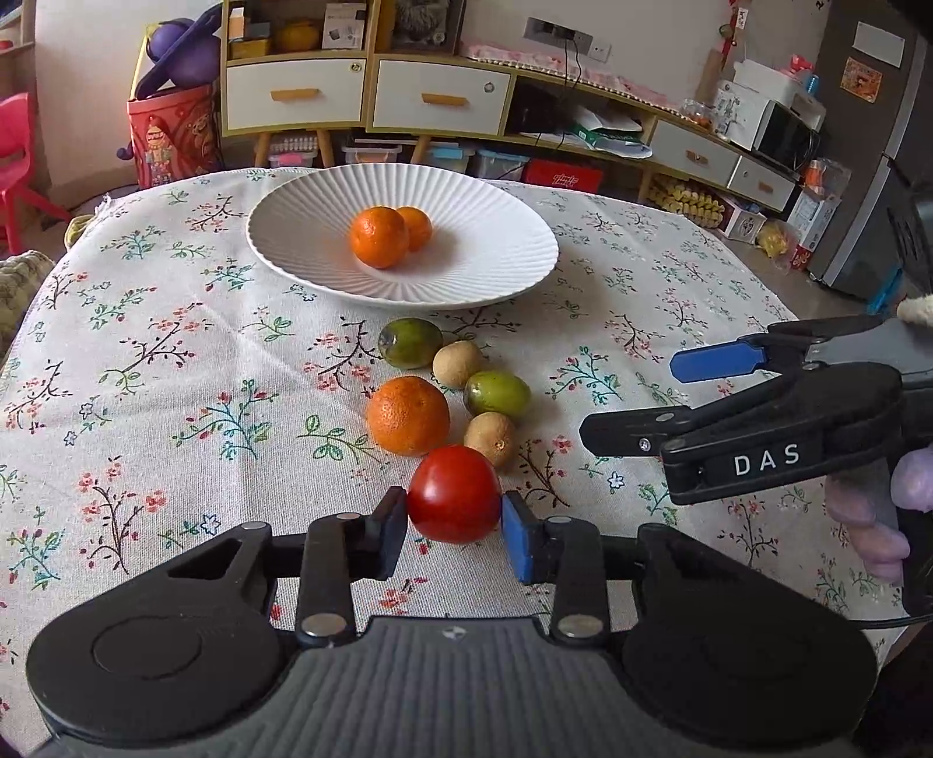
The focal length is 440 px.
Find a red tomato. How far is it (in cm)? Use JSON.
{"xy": [453, 493], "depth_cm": 14.3}
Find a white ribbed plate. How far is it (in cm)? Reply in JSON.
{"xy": [478, 234], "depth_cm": 31.0}
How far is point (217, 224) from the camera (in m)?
0.30
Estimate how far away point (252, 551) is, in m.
0.08
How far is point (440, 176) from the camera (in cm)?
33.4
